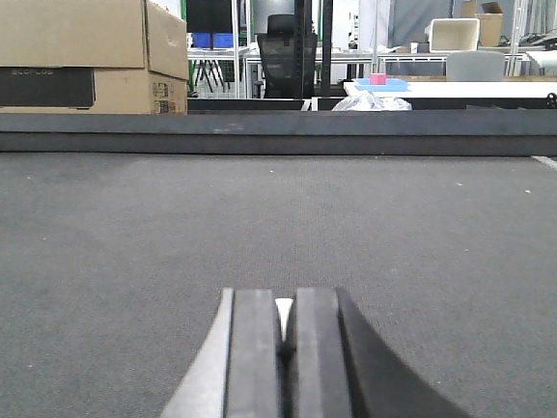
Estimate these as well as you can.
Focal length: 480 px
> Judging from the image, how far is pixel x=33, y=378 from the belt near x=284, y=210 (millimeters)? No need to be exact.
roughly 374 mm
> Find the depth of pixel x=109, y=299. Give it in millimeters. No need to be exact.
roughly 439 mm
> I'm wondering how far pixel x=525, y=205 is from pixel x=127, y=232. Give it in millimeters. No need to be exact.
roughly 530 mm
> What is the depth value of pixel x=33, y=378 (millimeters)? No need to be exact.
roughly 340 mm
> Does the belt near x=284, y=210 lie beyond 360 mm of the camera?
yes
